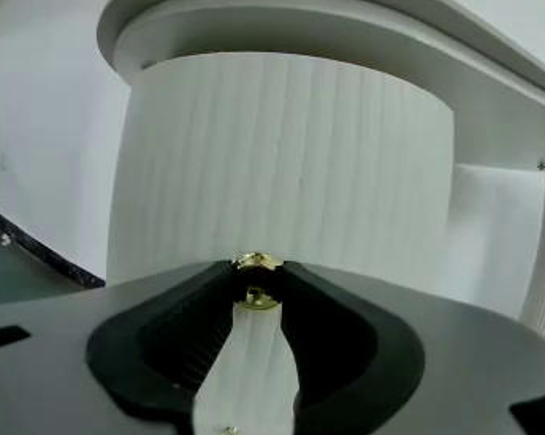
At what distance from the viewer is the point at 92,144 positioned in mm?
782

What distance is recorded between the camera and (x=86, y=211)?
83.1cm

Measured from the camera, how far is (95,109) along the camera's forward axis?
2.487 ft

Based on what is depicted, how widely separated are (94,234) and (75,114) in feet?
1.740

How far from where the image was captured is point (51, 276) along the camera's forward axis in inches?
35.45

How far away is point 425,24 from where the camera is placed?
104mm

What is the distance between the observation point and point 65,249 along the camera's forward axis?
87.9 centimetres

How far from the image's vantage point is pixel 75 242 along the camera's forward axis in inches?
33.98

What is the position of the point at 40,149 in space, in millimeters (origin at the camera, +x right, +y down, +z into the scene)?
(-1125, -248, 832)

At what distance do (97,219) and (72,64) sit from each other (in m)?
0.759

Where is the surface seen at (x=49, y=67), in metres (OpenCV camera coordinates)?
(-1.166, -0.688, 0.765)

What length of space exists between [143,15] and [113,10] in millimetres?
33

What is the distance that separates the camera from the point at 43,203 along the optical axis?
86.9 cm

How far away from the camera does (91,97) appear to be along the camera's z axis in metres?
0.753

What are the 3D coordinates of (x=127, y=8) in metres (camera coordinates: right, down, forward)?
(-0.112, -0.151, 0.115)
